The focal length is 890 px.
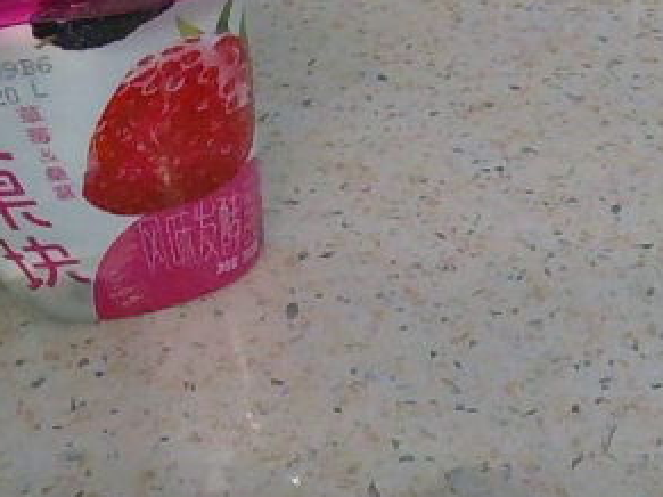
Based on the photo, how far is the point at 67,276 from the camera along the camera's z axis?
220 millimetres

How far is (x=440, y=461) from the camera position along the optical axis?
194 millimetres

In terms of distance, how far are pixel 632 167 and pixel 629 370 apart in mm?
77

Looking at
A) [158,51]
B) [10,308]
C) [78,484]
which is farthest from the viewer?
[10,308]

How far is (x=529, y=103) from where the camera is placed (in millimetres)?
285

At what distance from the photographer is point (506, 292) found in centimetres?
22.7

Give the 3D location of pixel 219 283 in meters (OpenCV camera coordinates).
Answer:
(-0.028, 0.009, 0.235)

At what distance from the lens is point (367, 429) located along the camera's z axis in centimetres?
20.2

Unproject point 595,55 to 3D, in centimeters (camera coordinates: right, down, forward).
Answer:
(9.2, -6.7, 30.1)

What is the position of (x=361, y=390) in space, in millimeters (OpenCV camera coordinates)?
(7, 34, 211)

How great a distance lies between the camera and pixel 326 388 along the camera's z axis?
212 millimetres

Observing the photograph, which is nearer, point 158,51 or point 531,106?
point 158,51

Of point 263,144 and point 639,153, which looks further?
point 263,144

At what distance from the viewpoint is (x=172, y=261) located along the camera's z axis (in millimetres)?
222

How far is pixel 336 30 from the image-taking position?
0.33 metres

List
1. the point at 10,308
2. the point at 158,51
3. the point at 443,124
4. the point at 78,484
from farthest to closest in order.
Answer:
the point at 443,124 → the point at 10,308 → the point at 78,484 → the point at 158,51

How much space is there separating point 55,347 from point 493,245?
0.11 meters

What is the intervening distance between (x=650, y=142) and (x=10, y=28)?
0.599 feet

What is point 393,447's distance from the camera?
19.8 centimetres

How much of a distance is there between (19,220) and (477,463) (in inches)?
4.41

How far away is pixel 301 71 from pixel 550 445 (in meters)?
0.17

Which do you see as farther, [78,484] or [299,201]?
[299,201]

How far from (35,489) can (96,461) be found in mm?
13
